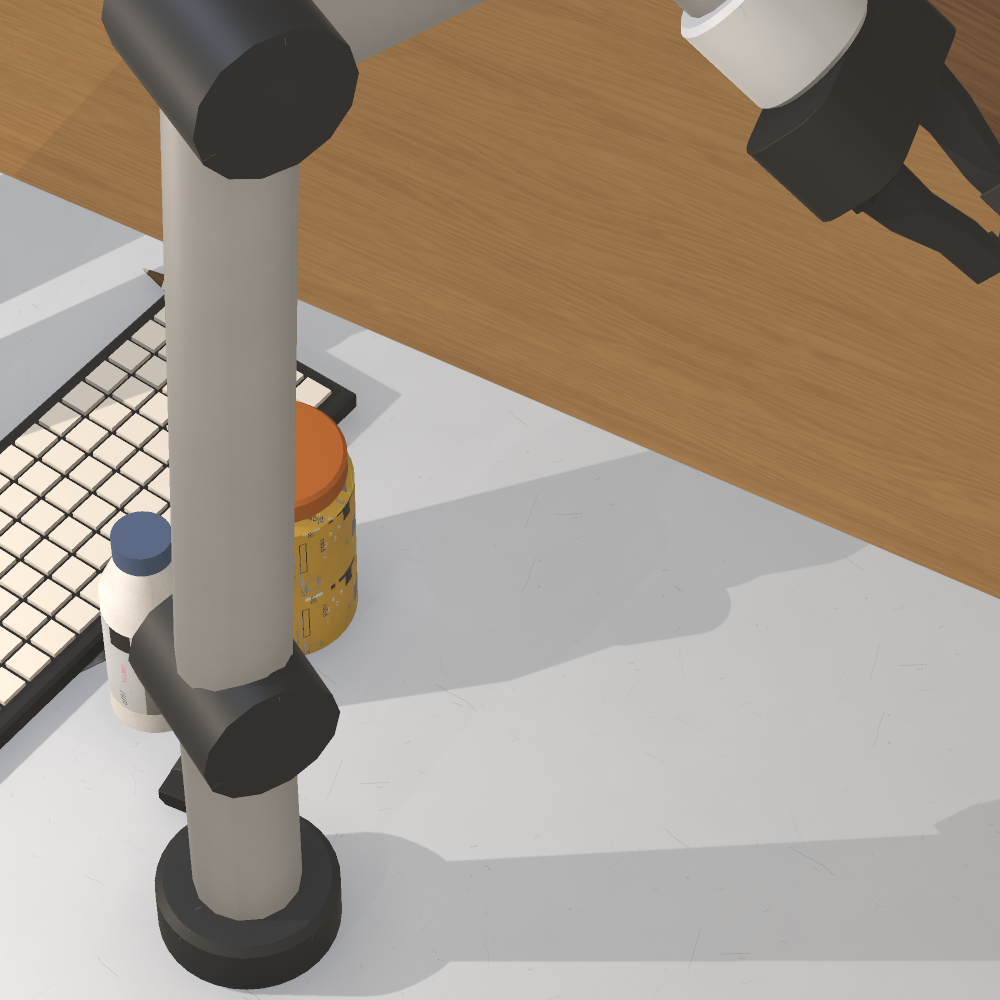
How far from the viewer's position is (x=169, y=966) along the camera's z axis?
1699mm

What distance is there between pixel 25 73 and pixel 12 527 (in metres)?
1.58

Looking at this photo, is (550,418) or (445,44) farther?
(445,44)

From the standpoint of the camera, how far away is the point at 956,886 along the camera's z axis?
1.73 m

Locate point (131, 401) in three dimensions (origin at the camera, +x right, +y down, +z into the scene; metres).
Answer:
(-0.198, -0.053, 1.907)

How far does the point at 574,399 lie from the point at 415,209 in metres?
0.27

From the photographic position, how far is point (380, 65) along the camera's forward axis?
11.062 feet

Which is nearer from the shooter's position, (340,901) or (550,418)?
(340,901)

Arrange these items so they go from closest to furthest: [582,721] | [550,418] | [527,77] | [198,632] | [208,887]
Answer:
[198,632], [208,887], [582,721], [550,418], [527,77]

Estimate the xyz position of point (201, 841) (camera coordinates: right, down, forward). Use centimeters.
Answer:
(-13.7, 15.7, 163.9)

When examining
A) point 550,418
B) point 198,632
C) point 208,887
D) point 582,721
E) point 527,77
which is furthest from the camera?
point 527,77

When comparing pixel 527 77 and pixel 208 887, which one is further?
pixel 527 77

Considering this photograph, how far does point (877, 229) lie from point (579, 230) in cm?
27.2

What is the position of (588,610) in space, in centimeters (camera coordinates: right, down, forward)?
(4.6, 5.7, 184.2)

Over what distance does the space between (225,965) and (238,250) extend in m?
0.46

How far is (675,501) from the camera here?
6.202 feet

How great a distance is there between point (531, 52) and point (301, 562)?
1698mm

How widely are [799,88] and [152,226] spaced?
170.2 centimetres

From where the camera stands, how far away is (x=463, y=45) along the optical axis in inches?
133.51

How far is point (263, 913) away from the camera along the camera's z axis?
65.83 inches

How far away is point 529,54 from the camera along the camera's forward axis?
338.4 centimetres

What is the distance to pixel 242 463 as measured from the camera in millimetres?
1430

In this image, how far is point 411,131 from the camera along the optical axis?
3.31m
